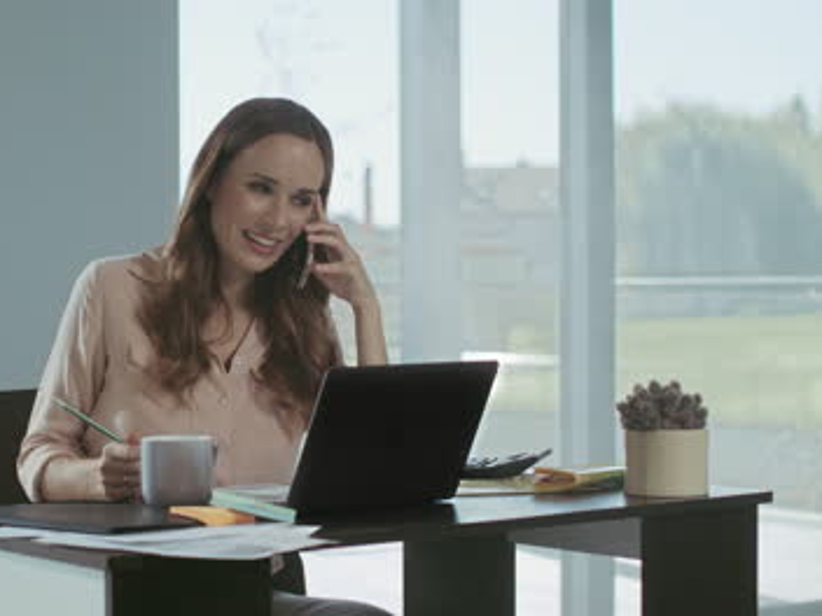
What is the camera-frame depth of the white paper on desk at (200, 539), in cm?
173.0
